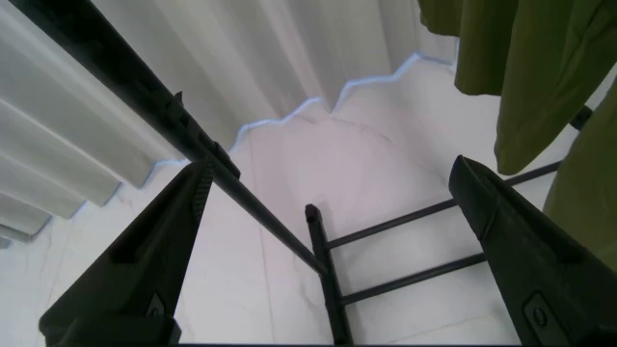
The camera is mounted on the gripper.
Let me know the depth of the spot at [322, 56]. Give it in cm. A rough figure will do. Somewhere near 98 cm.
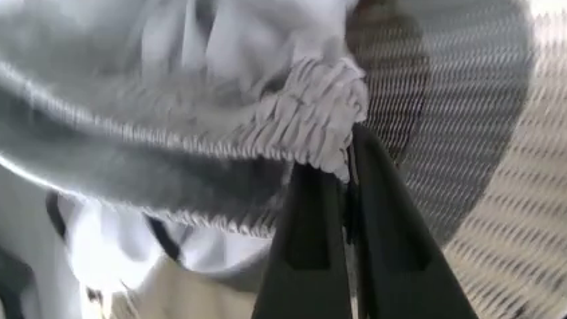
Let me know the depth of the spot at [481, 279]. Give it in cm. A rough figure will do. Somewhere near 39 cm.
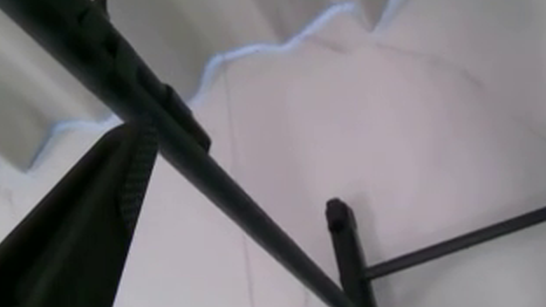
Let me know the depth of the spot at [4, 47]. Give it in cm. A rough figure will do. Somewhere near 113 cm.
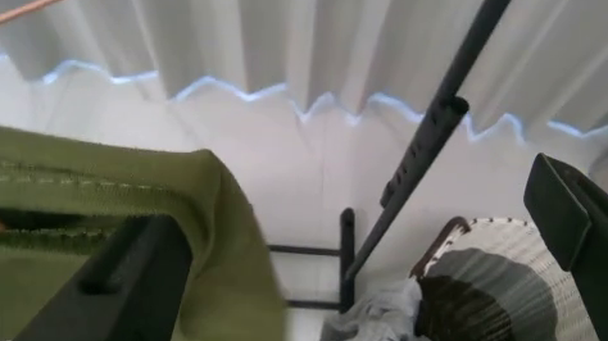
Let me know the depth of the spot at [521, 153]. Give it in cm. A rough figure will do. Somewhere near 136 cm.
